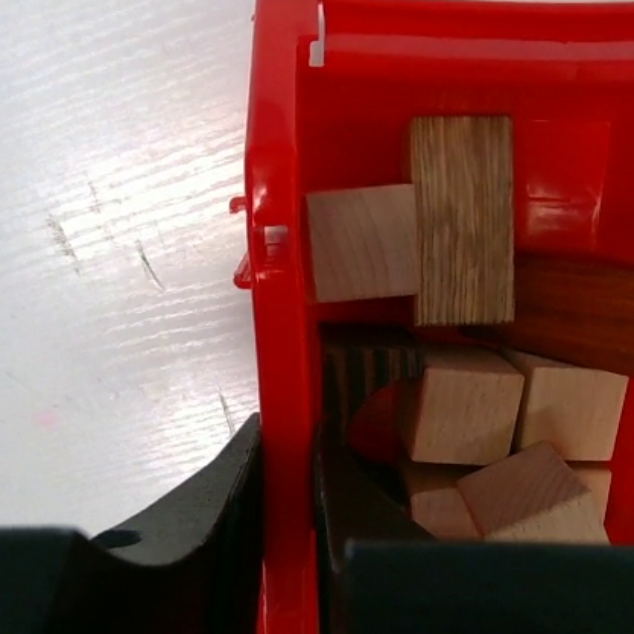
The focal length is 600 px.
Prompt: Please report the distance between the lens and the light cube at (362,242).
Response: 15.7 cm

Prompt: How wide is the brown oblong block at (461,215) where the fingers would close on it?
Response: 2.6 cm

Prompt: I want to know how far the brown oblong block at (461,215) is from the light cube at (362,242).
Response: 2.7 cm

Prompt: What's the z-distance of the brown oblong block at (461,215) from the camera?
Response: 15.7 cm

